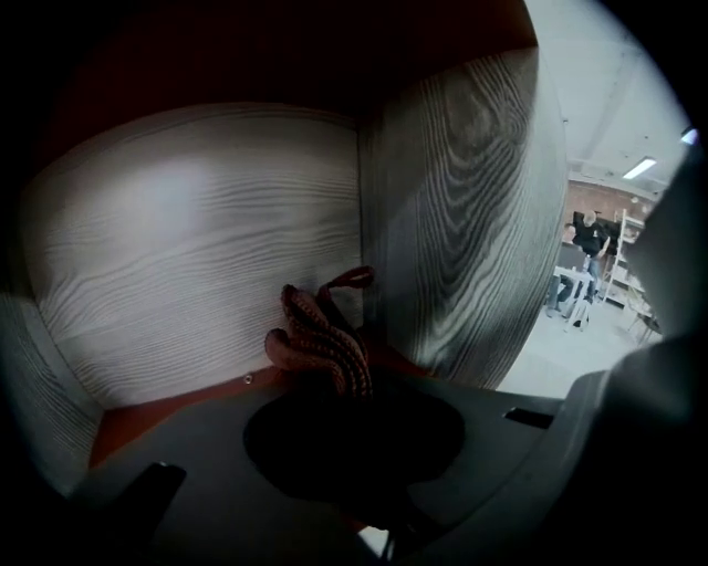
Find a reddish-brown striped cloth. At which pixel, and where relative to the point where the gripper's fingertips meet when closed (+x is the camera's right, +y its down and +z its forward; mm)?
(321, 337), offset (-26, -22, -19)

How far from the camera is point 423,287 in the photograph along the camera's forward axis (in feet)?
0.352

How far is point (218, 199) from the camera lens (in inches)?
3.24

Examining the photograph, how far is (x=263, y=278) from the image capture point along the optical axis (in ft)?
0.368

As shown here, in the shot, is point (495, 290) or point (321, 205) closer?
point (495, 290)

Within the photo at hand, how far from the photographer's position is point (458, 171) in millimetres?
68

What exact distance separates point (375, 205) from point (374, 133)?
57 mm

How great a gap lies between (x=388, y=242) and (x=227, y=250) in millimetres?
114

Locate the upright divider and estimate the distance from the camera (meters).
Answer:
[465,209], 0.072 meters

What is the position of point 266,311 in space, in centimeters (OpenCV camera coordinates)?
(-6.7, 2.3, 11.8)

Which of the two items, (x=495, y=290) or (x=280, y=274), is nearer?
(x=495, y=290)

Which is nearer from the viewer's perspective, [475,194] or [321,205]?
[475,194]

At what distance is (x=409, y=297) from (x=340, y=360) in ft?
0.217

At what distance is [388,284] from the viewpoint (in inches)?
5.29

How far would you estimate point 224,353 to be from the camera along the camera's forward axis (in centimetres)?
10.6

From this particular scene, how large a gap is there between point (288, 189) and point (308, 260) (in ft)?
0.178

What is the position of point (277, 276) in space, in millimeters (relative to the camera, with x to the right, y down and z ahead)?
(-56, -4, 117)

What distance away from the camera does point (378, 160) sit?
0.353 feet

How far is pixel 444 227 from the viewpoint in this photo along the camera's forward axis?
8.5cm
